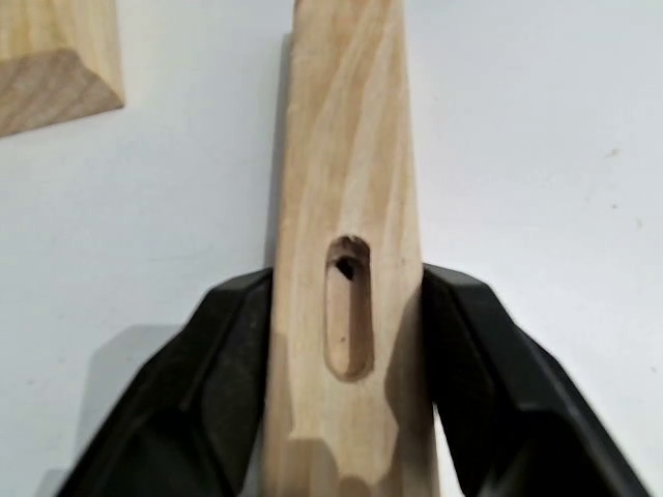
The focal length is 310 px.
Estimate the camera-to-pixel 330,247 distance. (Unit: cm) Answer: About 8.6 cm.
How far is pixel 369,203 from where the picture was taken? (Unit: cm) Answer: About 8.8 cm.
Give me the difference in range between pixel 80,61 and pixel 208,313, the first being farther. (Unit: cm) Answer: About 3.1 cm.
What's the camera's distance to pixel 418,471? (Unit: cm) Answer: About 7.0 cm.
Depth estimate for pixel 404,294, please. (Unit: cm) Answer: About 8.1 cm.
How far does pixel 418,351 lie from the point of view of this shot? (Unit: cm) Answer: About 7.7 cm.
